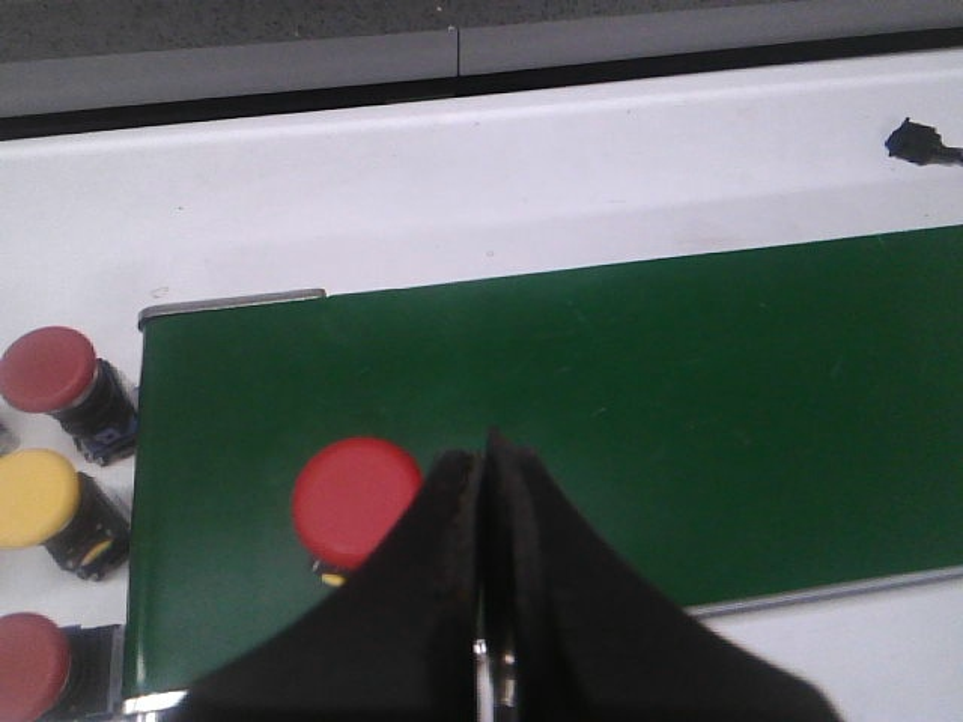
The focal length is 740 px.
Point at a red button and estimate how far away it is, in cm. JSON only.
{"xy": [357, 498], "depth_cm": 24.1}
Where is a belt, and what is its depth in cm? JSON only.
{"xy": [723, 408], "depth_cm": 30.6}
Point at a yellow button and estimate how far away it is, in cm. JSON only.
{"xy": [38, 504], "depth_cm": 27.5}
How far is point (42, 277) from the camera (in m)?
0.398
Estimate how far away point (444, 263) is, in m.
0.410
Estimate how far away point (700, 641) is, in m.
0.066
